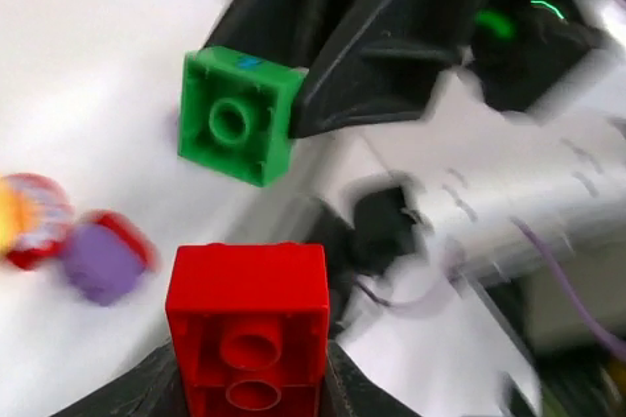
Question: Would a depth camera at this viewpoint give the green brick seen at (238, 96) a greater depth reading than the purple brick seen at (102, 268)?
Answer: no

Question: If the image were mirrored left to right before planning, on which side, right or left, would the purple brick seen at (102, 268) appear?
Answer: right

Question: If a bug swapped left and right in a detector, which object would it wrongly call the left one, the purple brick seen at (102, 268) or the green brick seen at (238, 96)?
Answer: the green brick

